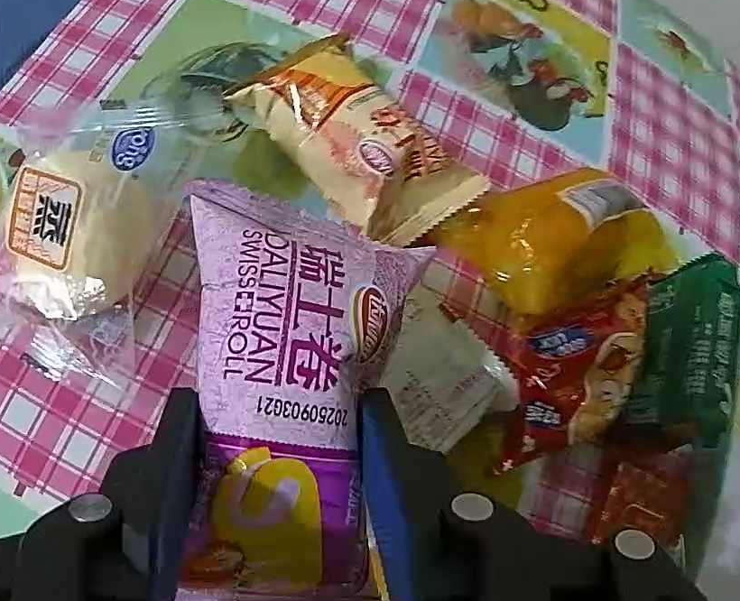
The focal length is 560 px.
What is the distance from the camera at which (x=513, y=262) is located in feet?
0.664

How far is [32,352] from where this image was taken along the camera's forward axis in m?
0.176

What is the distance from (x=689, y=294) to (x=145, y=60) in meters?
0.264

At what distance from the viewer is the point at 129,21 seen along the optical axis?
23.1cm

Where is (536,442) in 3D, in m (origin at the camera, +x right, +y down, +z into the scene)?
(0.063, 0.052, 0.195)

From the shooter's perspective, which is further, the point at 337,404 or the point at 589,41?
the point at 589,41

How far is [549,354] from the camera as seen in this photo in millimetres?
178

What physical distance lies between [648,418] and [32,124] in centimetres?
28.8

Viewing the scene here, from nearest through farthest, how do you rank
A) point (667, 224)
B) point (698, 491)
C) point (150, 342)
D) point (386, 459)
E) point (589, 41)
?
point (386, 459), point (150, 342), point (698, 491), point (667, 224), point (589, 41)

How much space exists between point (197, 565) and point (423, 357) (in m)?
0.120

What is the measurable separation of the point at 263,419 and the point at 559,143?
239 millimetres

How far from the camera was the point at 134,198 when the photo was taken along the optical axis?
156 mm

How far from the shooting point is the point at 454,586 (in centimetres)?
6.9

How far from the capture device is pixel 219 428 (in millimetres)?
101

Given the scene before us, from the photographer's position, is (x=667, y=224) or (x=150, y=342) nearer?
(x=150, y=342)

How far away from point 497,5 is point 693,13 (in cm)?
21.4

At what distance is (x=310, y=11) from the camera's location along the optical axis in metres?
0.260

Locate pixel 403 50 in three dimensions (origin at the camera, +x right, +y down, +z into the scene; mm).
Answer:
(21, -128, 267)

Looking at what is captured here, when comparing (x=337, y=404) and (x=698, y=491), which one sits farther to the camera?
(x=698, y=491)

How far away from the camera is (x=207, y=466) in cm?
9.9

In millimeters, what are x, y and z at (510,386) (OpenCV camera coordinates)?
(54, 33, 205)

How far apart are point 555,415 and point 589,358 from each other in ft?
0.085

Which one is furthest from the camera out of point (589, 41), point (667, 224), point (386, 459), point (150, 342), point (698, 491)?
point (589, 41)
